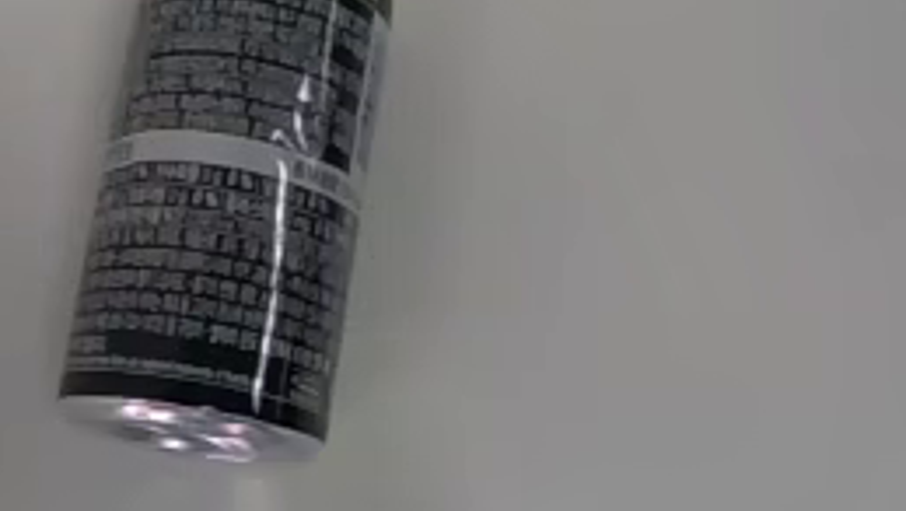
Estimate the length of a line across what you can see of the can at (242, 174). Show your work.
Physical span ≈ 5.0 cm
Edge pixels: (106, 150), (361, 195)
Apparent span = sqrt((361 - 106)^2 + (195 - 150)^2) = 259 px
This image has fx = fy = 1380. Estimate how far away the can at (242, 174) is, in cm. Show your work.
Depth = focal length * physical span / apparent span = 1380 * 5.0 / 259 = 26.6 cm
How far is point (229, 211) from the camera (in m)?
0.251
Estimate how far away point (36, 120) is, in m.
0.302
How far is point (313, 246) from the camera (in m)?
0.257
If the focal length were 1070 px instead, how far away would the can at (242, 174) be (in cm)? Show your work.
Depth = focal length * physical span / apparent span = 1070 * 5.0 / 259 = 20.7 cm
